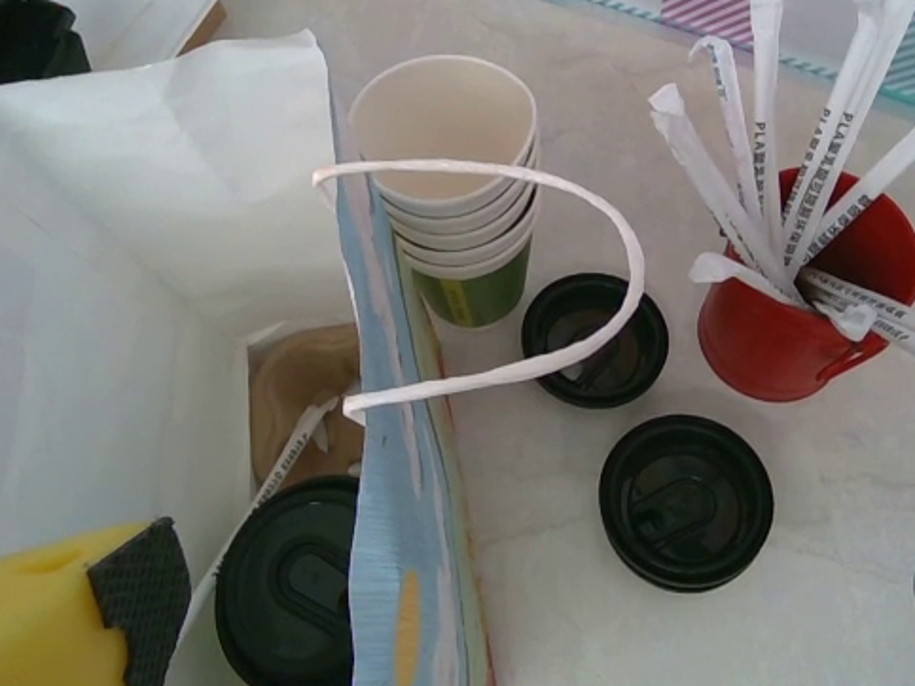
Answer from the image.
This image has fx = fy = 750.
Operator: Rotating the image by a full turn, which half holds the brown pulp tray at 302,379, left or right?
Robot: left
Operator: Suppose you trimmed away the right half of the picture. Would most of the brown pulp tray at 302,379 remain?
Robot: yes
